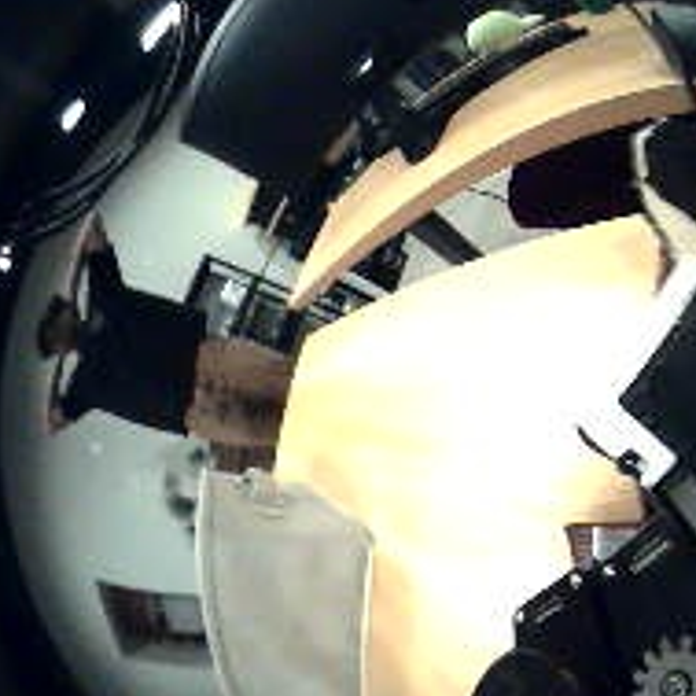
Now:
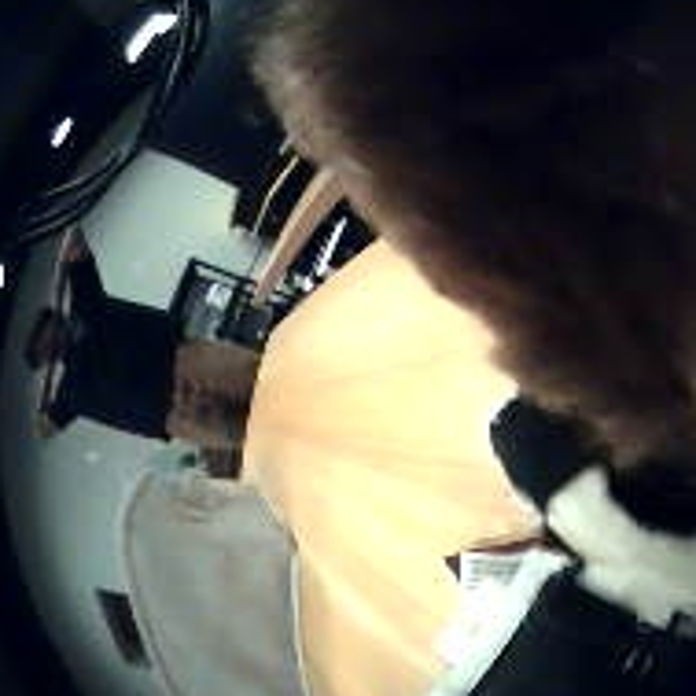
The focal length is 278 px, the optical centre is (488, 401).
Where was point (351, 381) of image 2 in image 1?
[447, 397]
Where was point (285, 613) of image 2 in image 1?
[357, 604]
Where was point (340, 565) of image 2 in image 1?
[439, 553]
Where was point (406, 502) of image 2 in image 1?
[522, 496]
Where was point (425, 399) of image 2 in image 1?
[537, 419]
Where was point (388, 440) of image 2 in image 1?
[499, 448]
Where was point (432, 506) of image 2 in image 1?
[549, 497]
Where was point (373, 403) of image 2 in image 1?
[479, 418]
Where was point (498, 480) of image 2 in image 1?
[606, 476]
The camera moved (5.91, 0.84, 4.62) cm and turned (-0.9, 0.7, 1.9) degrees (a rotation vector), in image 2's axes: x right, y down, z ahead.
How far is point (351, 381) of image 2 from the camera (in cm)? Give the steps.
In image 1: (447, 397)
Lens distortion: too large to triangulate
Depth by eye ≈ 18.4 cm
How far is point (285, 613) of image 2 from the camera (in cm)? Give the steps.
In image 1: (357, 604)
Lens distortion: too large to triangulate
Depth by eye ≈ 17.2 cm
